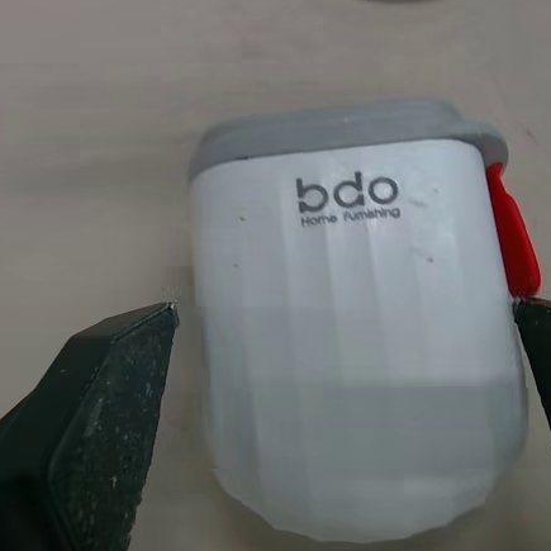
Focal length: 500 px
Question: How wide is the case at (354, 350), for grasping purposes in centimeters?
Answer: 5.8cm

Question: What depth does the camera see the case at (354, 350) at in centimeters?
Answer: 8.5cm

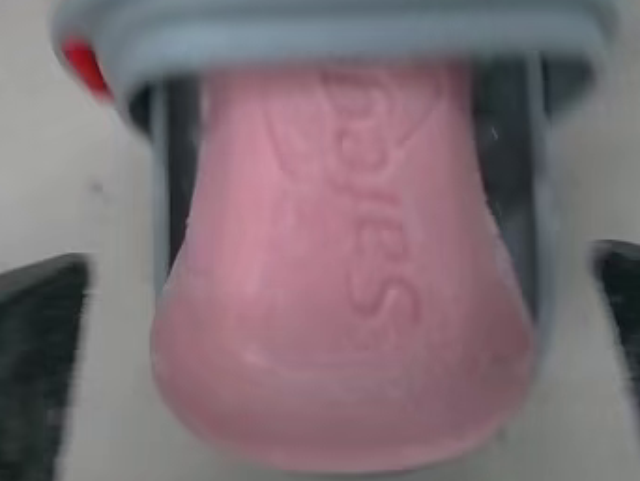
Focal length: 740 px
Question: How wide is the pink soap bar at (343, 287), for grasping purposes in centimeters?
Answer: 4.2cm

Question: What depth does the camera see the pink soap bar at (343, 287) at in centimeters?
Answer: 8.4cm

